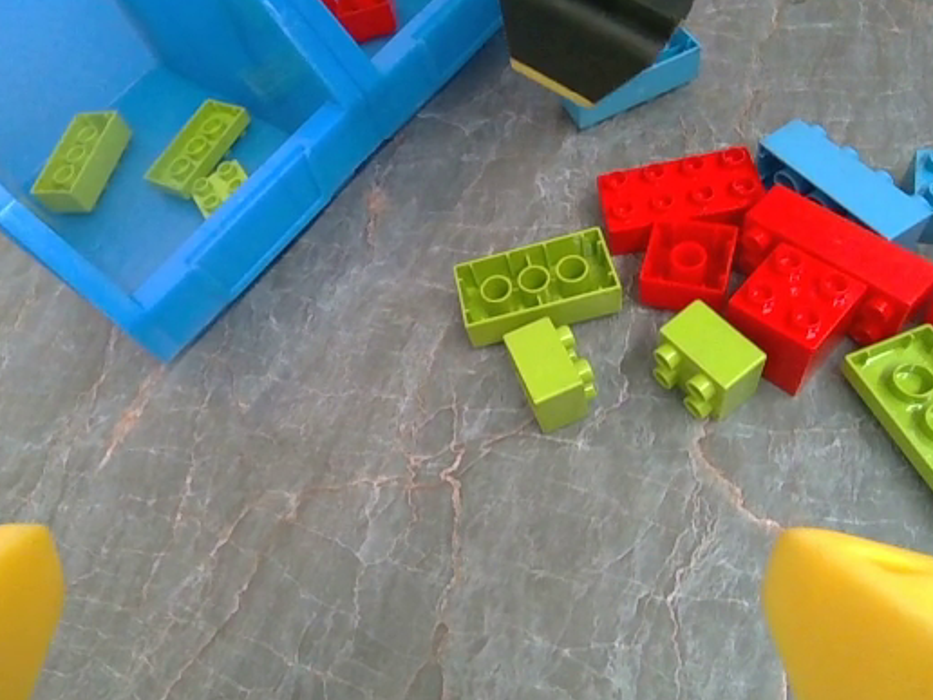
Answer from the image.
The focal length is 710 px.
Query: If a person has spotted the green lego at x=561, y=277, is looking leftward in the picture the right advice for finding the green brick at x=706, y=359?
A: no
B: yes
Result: A
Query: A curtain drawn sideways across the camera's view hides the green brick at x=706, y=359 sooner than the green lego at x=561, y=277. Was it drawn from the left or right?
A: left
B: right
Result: B
